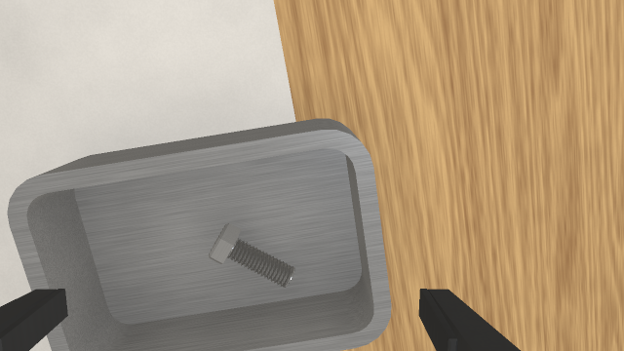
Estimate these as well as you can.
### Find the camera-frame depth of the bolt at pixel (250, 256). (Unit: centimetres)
18.2

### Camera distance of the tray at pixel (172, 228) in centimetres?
19.0

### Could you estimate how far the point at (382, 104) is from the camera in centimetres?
18.3

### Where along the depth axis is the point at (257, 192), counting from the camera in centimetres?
18.7

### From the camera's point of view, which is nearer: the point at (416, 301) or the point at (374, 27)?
point at (374, 27)

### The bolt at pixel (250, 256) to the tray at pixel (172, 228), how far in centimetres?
3.7

